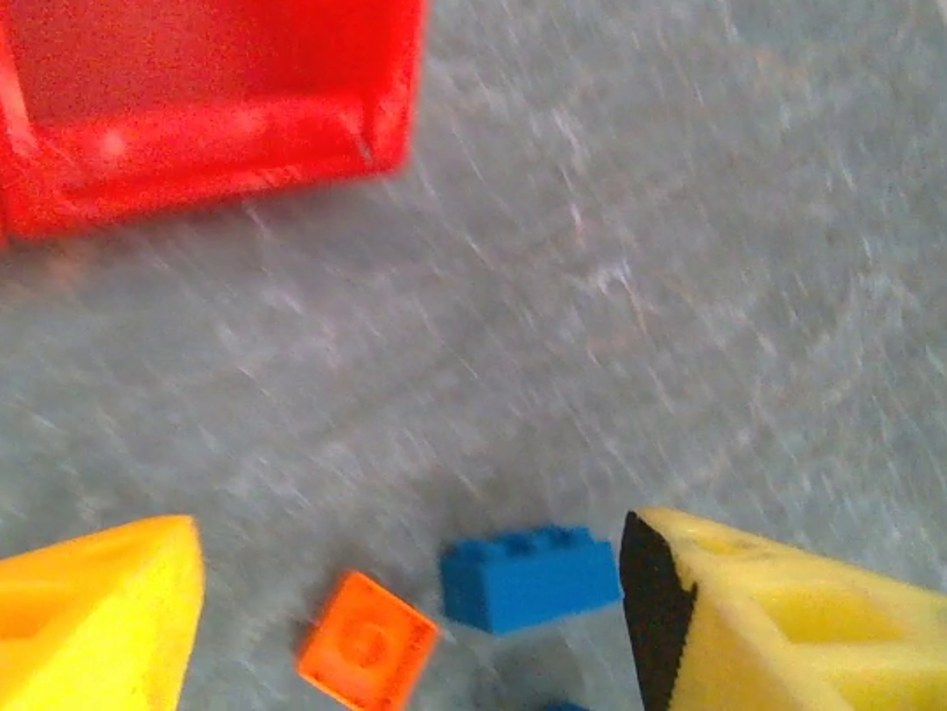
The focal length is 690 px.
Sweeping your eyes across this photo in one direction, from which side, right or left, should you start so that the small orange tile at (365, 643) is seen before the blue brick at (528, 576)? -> left
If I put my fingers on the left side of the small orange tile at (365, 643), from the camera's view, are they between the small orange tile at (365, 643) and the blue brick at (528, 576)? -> no
